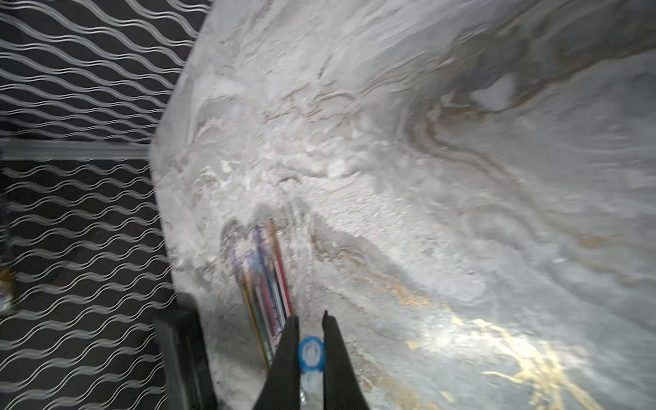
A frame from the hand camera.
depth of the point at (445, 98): 160 mm
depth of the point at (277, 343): 336 mm
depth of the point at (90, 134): 627 mm
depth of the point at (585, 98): 118 mm
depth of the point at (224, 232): 417 mm
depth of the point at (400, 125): 183 mm
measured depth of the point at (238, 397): 456 mm
